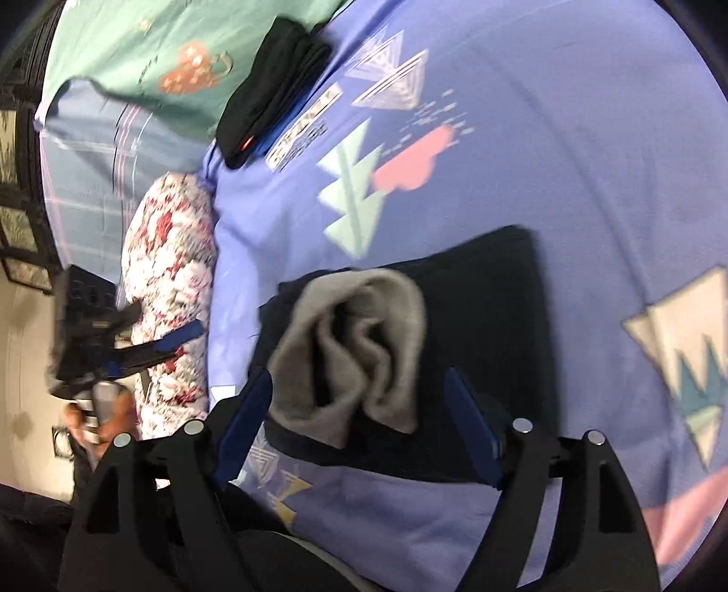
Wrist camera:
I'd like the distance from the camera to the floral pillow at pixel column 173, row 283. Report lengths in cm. 50
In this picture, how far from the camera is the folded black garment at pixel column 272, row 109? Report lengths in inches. 13
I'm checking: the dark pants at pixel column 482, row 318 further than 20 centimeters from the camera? No
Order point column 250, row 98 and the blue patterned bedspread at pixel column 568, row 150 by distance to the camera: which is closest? blue patterned bedspread at pixel column 568, row 150
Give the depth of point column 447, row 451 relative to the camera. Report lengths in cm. 16
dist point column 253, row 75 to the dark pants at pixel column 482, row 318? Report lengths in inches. 20
